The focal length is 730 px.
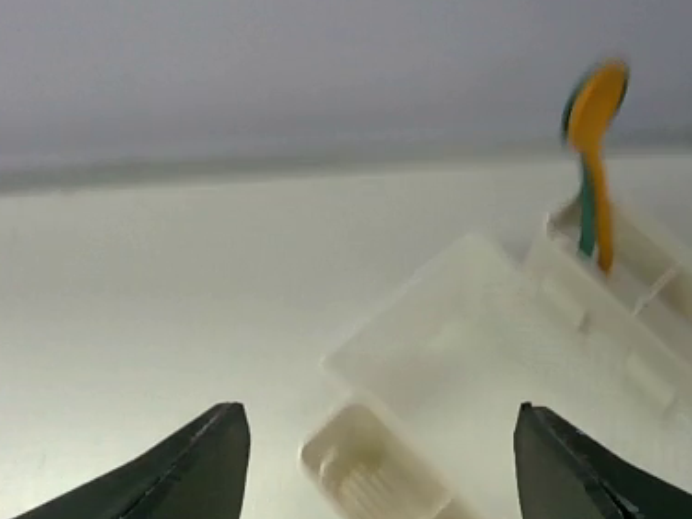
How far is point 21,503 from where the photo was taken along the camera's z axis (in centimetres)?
45.0

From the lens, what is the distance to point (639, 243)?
1.198 ft

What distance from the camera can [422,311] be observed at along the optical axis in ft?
1.43

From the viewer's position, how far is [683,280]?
1.172 ft

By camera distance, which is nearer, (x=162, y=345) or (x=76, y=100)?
(x=162, y=345)

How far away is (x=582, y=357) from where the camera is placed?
1.292 ft

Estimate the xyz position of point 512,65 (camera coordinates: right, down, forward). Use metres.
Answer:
(0.120, -0.139, 0.528)

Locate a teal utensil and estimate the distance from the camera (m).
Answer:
(593, 157), 0.342 m

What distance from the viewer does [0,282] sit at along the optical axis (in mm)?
536

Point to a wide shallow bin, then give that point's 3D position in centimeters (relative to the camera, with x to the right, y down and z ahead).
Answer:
(486, 322), at (9.2, 4.2, 46.8)

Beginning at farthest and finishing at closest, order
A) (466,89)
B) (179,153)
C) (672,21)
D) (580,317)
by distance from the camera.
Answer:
1. (179,153)
2. (466,89)
3. (672,21)
4. (580,317)

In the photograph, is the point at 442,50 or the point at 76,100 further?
the point at 76,100

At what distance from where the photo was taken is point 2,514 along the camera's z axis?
1.466 feet

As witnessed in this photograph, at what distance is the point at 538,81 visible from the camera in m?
0.54

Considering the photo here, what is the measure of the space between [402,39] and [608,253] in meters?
0.22

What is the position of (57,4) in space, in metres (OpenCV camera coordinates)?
(-0.182, -0.160, 0.479)

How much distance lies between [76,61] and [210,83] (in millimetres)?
91

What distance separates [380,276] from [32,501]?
0.886ft

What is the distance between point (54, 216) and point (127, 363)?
0.470 feet
